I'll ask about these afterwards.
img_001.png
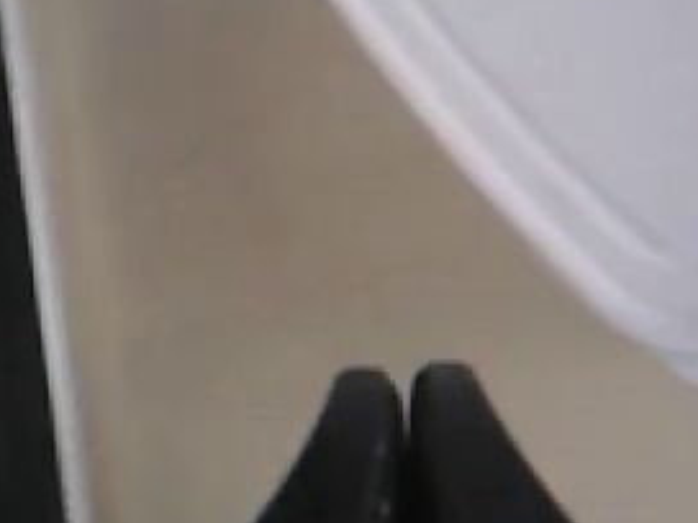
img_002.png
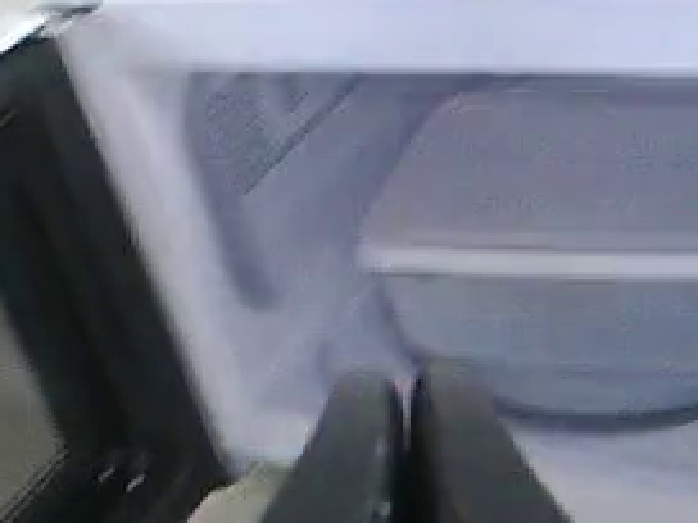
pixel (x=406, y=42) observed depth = 40.6 centimetres
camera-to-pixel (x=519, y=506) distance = 9.2 centimetres
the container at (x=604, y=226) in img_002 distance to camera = 50.6 centimetres
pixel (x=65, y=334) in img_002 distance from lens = 54.2 centimetres
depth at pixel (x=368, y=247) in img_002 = 54.4 centimetres
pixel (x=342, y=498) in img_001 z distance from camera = 9.3 centimetres
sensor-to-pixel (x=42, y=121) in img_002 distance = 49.4 centimetres
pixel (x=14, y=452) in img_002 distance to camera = 53.4 centimetres
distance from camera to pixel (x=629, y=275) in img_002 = 48.6 centimetres
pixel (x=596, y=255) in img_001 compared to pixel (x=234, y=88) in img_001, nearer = pixel (x=596, y=255) in img_001
